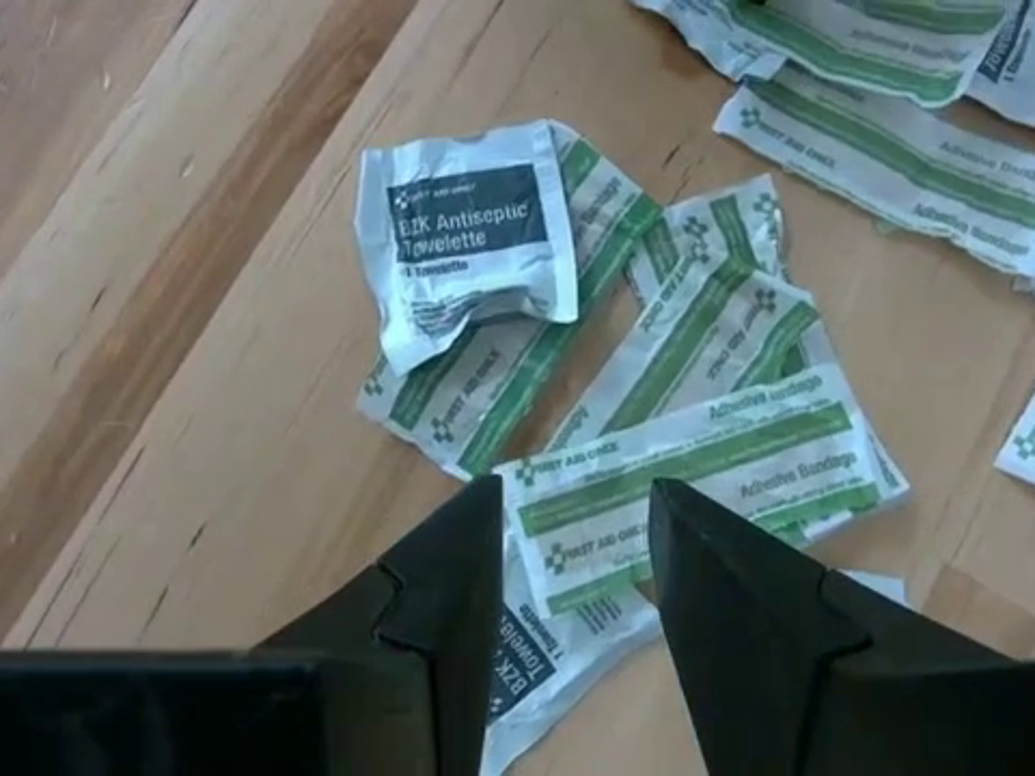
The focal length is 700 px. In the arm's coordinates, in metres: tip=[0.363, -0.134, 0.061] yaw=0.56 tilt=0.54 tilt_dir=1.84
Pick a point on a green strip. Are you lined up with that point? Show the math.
Green strip: at (585, 503)
Going straight down, the gripper lands at: (520, 513)
Gap right in the image ≈ 0.015 m
Gap up in the image ≈ 0.002 m
Image right, in the arm's axes = (cos(yaw), sin(yaw)) = (cos(0.56), sin(0.56)) = (0.847, 0.531)
Image up, in the arm's axes = (-sin(yaw), cos(yaw)) = (-0.531, 0.847)
Move = gap right × image right + gap up × image up = 0.015 × (0.847, 0.531) + 0.002 × (-0.531, 0.847) = (0.012, 0.010) m
Goal = tip + move = (0.363, -0.134) + (0.012, 0.010) = (0.375, -0.124) m
Length of the move = √(0.012² + 0.010²) = 0.016 m
Lined up (within 0.02 m)? 0.016 < 0.02, so yes
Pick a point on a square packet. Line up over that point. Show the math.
Square packet: at (460, 223)
Going straight down, the gripper lands at: (520, 513)
Gap right in the image ≈ -0.015 m
Gap up in the image ≈ 0.067 m
Image right, in the arm's axes = (cos(yaw), sin(yaw)) = (cos(0.56), sin(0.56)) = (0.847, 0.531)
Image up, in the arm's axes = (-sin(yaw), cos(yaw)) = (-0.531, 0.847)
Move = gap right × image right + gap up × image up = -0.015 × (0.847, 0.531) + 0.067 × (-0.531, 0.847) = (-0.048, 0.049) m
Goal = tip + move = (0.363, -0.134) + (-0.048, 0.049) = (0.315, -0.085) m
Length of the move = √((-0.048)² + 0.049²) = 0.069 m
Lined up before moving (within 0.02 m)? 0.069 ≥ 0.02, so no
